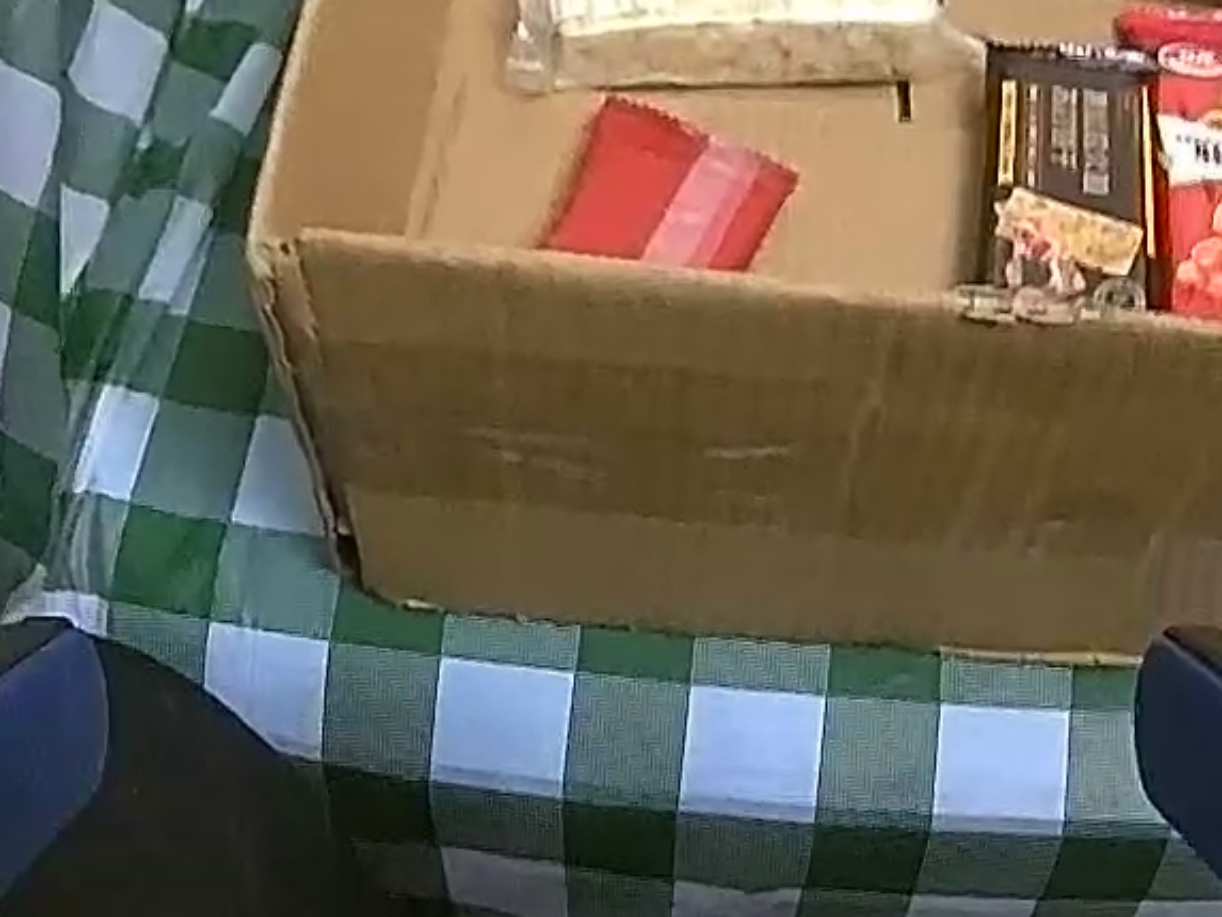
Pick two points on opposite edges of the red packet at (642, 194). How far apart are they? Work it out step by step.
True size ≈ 5.0 cm
Opposite edges: (574, 167), (762, 242)
Size in pixels = √((762 − 574)² + (242 − 167)²) = 202 px
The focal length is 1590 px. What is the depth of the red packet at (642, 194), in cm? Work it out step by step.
Depth = focal length × true size / size in pixels = 1590 × 5.0 / 202 = 39.4 cm
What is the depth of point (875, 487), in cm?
31.3
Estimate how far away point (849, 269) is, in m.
0.398
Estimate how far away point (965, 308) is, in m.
0.270
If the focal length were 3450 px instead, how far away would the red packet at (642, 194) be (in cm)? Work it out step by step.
Depth = focal length × true size / size in pixels = 3450 × 5.0 / 202 = 85.4 cm
